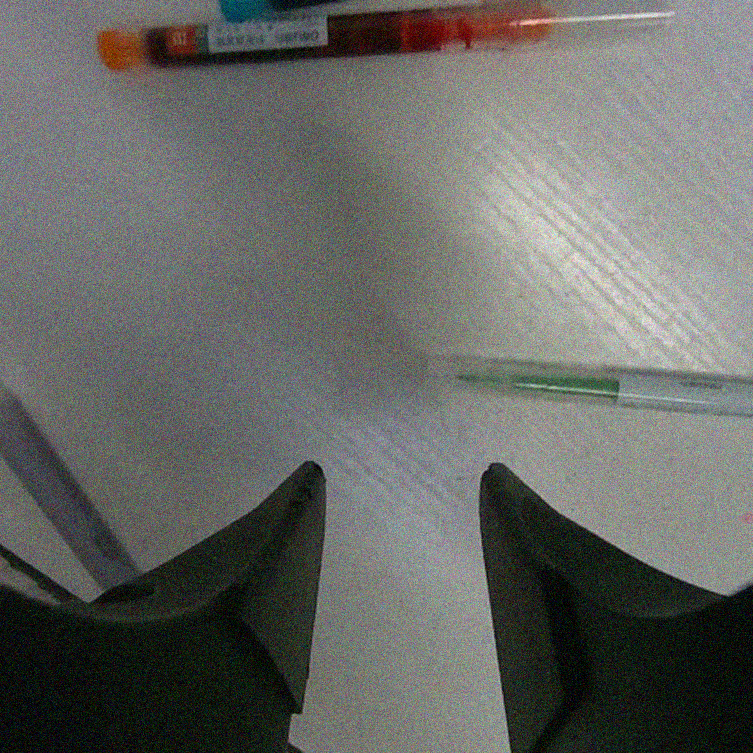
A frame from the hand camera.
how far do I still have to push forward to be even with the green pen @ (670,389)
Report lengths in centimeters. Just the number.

3.7

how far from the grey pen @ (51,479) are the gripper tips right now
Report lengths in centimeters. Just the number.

12.1

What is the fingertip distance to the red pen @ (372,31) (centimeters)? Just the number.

10.8

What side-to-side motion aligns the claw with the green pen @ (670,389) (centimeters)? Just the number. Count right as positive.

7.9

